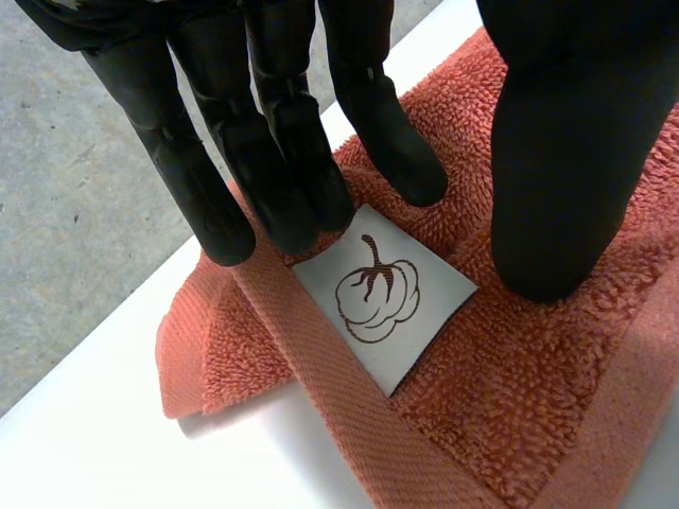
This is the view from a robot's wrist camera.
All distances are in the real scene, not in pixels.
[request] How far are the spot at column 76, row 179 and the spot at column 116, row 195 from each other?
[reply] About 3.9 centimeters.
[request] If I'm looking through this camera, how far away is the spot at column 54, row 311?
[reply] About 42.9 centimeters.
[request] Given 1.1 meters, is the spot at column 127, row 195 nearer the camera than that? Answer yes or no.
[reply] Yes.
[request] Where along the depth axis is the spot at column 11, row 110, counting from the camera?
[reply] About 39.6 centimeters.
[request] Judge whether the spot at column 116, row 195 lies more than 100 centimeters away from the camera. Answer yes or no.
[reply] No.
